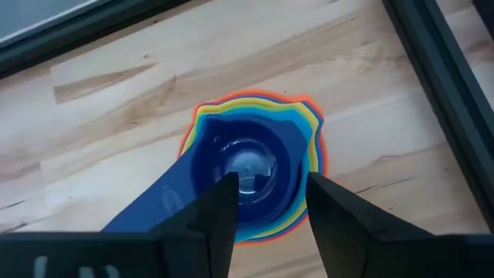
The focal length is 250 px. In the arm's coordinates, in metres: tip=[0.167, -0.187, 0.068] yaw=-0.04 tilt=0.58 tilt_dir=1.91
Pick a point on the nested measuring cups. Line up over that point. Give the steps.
Nested measuring cups: pixel (255, 167)
Going straight down, the gripper lands at: (278, 184)
Error right in the image: about -0.012 m
Error up in the image: about 0.009 m
Image right, in the arm's axes = (cos(yaw), sin(yaw)) = (cos(-0.04), sin(-0.04)) = (0.999, -0.040)
Image up, in the arm's axes = (-sin(yaw), cos(yaw)) = (0.040, 0.999)
Move = error right * image right + error up * image up = -0.012 * (0.999, -0.040) + 0.009 * (0.040, 0.999) = (-0.012, 0.009) m
New position = tip + move = (0.167, -0.187) + (-0.012, 0.009) = (0.155, -0.178) m
Length of the move = sqrt((-0.012)^2 + 0.009^2) = 0.015 m
Lined up already (within 0.02 m)? 0.015 < 0.02, so yes
